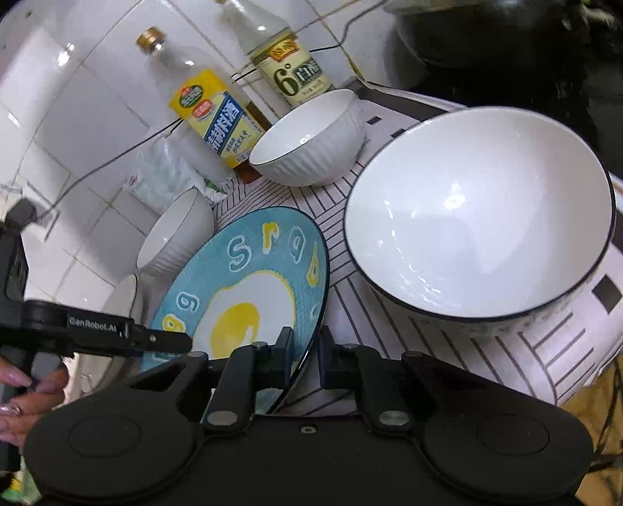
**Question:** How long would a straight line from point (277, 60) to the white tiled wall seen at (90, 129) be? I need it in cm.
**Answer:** 29.2 centimeters

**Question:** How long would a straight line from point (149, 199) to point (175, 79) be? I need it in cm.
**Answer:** 17.5 centimeters

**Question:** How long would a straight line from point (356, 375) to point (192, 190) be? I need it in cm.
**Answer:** 31.0 centimeters

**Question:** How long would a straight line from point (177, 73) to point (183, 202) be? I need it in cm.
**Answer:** 16.5 centimeters

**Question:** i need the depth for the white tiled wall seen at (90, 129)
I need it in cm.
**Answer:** 30.2 centimeters

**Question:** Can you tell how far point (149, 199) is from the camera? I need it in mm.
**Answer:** 364 millimeters

